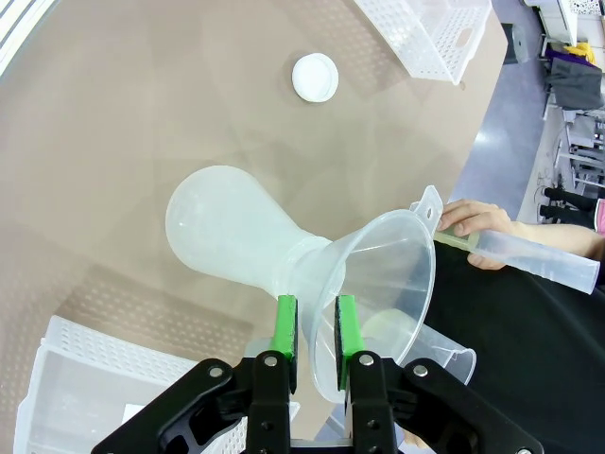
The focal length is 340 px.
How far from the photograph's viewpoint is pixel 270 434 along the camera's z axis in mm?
73

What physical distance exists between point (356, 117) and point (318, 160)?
3.03 inches

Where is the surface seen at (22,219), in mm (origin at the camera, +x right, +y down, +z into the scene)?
(-239, -11, 219)

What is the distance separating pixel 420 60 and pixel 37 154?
17.05 inches

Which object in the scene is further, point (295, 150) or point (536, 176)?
point (536, 176)

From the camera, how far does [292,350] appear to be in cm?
11.0

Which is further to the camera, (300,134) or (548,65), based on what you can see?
(548,65)

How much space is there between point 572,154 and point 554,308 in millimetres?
5420

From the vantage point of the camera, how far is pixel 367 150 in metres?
0.420

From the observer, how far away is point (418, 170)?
487 millimetres

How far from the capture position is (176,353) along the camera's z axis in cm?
33.6

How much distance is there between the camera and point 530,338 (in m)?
0.398

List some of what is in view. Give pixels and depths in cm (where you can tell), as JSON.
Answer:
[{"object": "funnel", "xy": [389, 269], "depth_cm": 18.8}, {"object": "flask", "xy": [227, 224]}]

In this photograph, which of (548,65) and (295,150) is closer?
(295,150)

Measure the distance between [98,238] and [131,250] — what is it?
0.033m

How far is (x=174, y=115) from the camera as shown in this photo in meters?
0.279

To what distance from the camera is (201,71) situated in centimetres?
28.2

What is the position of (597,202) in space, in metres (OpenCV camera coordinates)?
(3.519, -0.360, 3.017)
